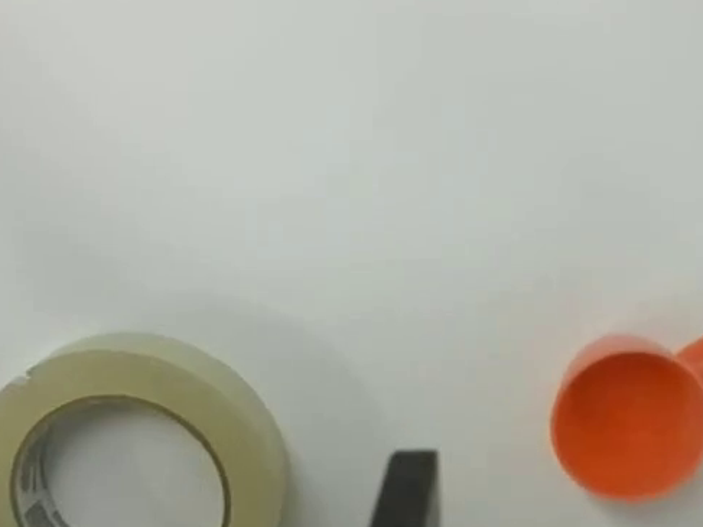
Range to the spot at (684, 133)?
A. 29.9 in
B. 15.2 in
B
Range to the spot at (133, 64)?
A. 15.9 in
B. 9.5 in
A
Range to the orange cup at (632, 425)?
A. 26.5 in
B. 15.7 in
B
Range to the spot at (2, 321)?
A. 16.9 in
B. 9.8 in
A
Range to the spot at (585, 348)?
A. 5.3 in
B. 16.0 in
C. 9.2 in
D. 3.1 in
B
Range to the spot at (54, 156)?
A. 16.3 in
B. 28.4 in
A
